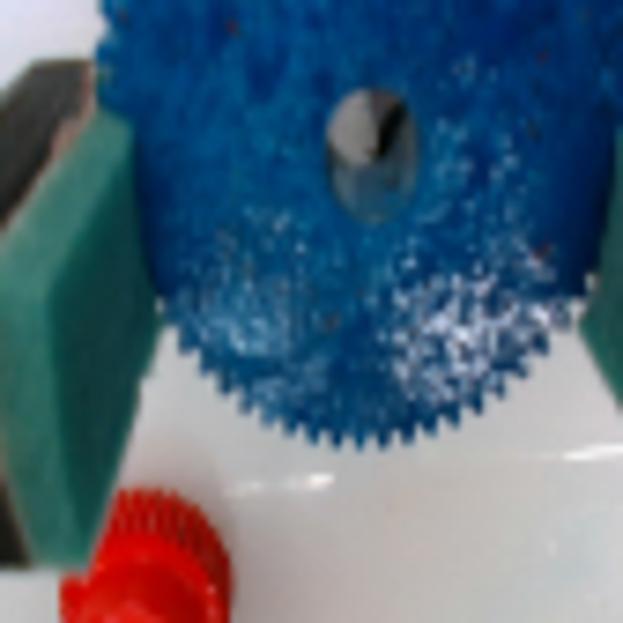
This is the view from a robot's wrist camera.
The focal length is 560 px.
Estimate the distance from the camera to the point at (233, 530). I need it in cm. Leave out the unit. 35.6
Say the depth of the point at (567, 515). I need it in cm. Leave out the unit. 34.3
The point at (248, 478) — depth (cm)? Leave out the unit. 34.2
Looking at this photo, what's the depth of the point at (456, 559) (cm)? Leave out the unit. 35.7
